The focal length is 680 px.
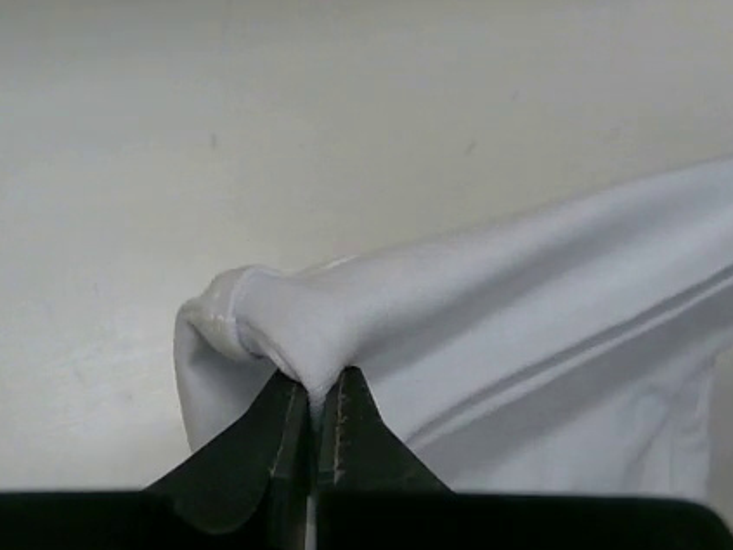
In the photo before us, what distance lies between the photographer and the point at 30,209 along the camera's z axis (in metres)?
0.46

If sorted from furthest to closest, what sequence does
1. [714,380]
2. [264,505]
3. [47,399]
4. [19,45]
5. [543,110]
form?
[543,110], [714,380], [19,45], [47,399], [264,505]

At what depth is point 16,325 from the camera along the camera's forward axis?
1.405 ft

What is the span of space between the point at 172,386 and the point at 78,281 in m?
0.10

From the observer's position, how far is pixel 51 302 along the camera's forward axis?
439mm

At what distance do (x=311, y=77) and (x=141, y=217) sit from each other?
0.19 m

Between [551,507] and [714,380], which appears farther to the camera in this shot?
[714,380]

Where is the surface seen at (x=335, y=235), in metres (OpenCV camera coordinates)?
(-0.024, -0.030, 0.514)

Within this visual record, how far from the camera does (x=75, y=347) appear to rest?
0.43 m

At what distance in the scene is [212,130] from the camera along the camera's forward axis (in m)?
0.52

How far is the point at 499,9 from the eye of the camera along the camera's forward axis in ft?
2.13

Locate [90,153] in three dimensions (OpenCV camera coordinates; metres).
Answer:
(-0.199, -0.087, 0.487)

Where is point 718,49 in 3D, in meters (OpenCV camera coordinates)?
(0.362, -0.231, 0.715)

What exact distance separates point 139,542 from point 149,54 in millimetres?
552

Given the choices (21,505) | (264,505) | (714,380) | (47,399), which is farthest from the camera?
(714,380)

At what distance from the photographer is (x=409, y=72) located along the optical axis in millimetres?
592

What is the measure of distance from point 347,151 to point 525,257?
36.4cm

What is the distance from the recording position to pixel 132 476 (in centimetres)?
41.3

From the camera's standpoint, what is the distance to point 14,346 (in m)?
0.42

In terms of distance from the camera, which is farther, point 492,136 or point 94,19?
point 492,136

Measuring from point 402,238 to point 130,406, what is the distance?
0.767ft

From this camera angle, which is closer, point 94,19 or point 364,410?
point 364,410

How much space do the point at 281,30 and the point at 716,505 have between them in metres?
0.51
